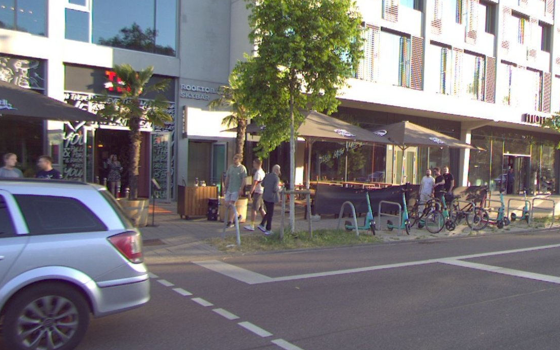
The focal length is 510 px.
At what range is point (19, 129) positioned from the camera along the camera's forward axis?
849 inches

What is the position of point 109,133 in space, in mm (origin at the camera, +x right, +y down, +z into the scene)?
(-6826, -1597, 21613)

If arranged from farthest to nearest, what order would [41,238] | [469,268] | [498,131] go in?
[498,131]
[469,268]
[41,238]

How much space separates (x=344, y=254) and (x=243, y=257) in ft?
6.60

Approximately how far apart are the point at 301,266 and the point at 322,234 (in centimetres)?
360

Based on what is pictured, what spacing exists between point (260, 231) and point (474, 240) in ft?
18.2

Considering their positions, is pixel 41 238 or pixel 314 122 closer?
pixel 41 238

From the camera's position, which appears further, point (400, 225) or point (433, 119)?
point (433, 119)

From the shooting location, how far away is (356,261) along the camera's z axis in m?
9.37

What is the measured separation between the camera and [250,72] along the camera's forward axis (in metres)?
12.7

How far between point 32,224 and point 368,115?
21057 millimetres

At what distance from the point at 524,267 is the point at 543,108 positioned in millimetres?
24021

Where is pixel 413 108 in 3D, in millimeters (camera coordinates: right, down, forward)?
(6468, -3104, 23893)

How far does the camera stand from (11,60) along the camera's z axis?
55.0ft

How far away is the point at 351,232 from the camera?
42.4ft

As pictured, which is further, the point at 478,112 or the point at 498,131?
the point at 498,131

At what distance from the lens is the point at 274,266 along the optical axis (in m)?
8.82

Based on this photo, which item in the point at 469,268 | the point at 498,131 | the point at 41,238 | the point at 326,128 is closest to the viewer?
the point at 41,238

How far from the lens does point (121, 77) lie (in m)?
12.8

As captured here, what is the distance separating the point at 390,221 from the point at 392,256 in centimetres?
447

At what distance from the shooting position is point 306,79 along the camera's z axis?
12.3 metres

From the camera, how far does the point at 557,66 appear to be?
2919cm

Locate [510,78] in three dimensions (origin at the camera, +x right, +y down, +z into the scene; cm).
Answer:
(1316, -535, 2763)
